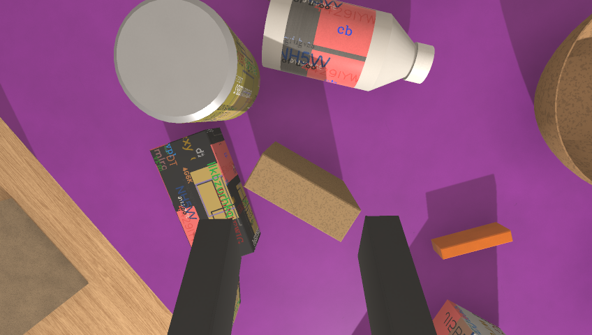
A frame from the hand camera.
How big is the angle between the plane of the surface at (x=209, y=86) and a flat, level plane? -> 0 deg
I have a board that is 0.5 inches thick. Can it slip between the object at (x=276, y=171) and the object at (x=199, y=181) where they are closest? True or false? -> true
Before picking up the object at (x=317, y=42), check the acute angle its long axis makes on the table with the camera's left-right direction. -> 13 deg
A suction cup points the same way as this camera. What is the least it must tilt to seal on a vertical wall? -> 81 deg
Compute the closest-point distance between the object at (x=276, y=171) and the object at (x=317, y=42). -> 2.4 inches
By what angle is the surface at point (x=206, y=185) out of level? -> 0 deg
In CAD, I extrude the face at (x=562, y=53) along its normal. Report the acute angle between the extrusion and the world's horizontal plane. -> 13 deg
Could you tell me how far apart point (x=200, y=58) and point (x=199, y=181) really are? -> 4.4 inches
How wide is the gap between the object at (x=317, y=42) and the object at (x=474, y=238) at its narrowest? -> 5.8 inches
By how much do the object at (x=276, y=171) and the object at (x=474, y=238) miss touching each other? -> 4.1 inches
